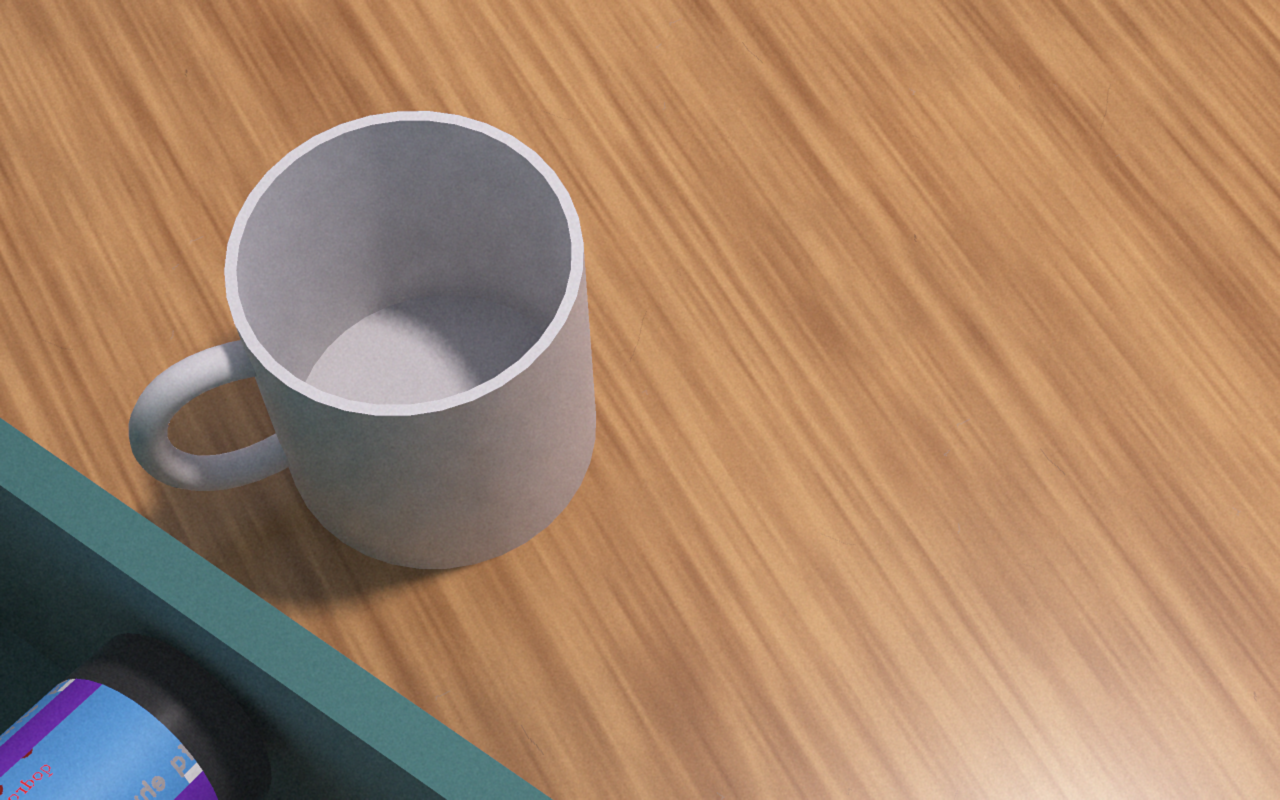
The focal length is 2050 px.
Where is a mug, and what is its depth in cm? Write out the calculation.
Location: (402, 316)
Opposite edges: (328, 530), (473, 120)
Span in pixels = √((473 − 328)² + (530 − 120)²) = 435 px
Real span ≈ 12.5 cm
Depth = focal length × real span ÷ span in pixels = 2050 × 12.5 ÷ 435 = 58.9 cm
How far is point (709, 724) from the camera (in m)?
0.56
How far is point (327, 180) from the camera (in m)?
0.55
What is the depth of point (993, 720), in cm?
55.5
